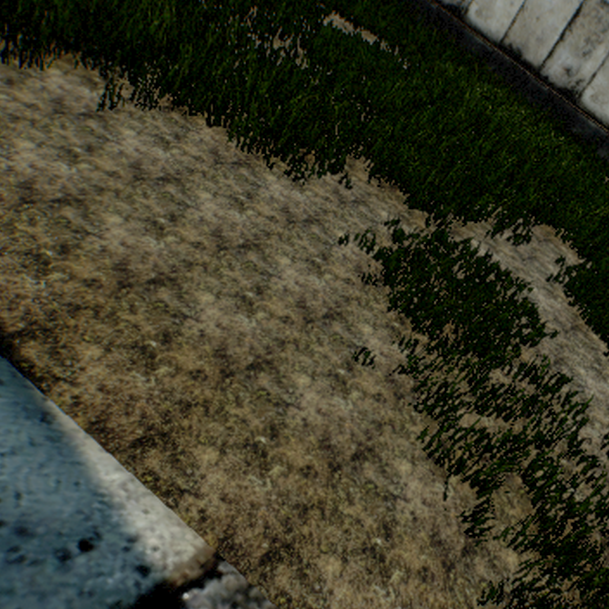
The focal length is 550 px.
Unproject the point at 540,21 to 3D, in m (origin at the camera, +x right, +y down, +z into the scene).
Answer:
(5.87, -6.99, 13.27)

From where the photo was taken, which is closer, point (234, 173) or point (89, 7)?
point (234, 173)

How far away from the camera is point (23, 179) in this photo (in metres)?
4.73

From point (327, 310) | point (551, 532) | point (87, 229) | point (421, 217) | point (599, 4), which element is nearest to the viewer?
point (551, 532)

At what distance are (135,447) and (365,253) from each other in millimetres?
3246

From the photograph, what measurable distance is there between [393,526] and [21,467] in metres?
2.15

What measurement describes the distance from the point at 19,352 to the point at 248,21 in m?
7.87

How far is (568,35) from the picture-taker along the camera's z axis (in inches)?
512

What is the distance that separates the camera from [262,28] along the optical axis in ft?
29.2

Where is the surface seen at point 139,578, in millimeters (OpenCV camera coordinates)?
(-761, 1307, 2738)

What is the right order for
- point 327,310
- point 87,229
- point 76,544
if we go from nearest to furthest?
point 76,544 → point 87,229 → point 327,310

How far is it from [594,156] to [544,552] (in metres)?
11.5

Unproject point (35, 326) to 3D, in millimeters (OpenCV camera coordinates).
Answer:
(-1616, 148, 3767)

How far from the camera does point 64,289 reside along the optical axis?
407 centimetres

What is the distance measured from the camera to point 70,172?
5007mm

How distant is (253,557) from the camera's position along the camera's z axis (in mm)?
3113

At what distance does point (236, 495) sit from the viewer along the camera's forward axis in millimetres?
3358

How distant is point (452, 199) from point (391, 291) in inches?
100

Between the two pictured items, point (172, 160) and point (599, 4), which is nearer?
point (172, 160)

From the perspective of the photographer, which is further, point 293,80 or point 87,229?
point 293,80

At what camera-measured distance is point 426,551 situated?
3504 mm

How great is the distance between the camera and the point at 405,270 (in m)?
5.61

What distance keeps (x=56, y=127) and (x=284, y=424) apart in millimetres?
3445
